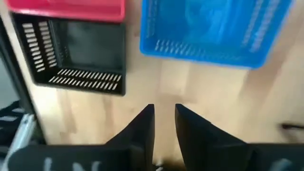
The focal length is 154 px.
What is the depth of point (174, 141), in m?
0.335
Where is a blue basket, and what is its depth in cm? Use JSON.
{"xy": [214, 32], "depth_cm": 22.4}
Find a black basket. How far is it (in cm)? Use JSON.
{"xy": [76, 52], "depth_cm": 27.3}
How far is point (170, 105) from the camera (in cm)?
29.8
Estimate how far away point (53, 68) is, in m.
0.263
